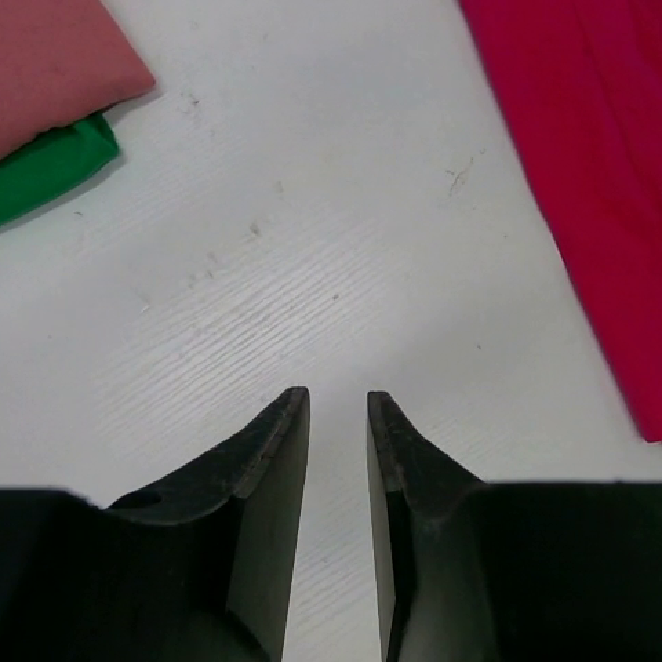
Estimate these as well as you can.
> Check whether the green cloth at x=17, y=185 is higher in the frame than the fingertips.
Yes.
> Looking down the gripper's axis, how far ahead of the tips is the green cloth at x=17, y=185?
168 mm.
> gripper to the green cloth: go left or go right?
Left.
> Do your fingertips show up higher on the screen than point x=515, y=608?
Yes.
